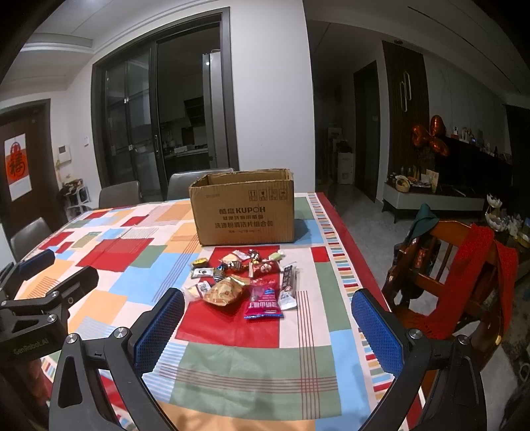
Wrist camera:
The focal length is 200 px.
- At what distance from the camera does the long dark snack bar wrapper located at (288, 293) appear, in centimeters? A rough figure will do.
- 31cm
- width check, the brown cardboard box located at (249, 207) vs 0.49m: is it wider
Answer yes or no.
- no
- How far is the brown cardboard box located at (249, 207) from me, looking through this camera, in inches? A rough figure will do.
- 17in
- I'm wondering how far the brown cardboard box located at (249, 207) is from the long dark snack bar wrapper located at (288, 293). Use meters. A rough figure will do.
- 0.21m
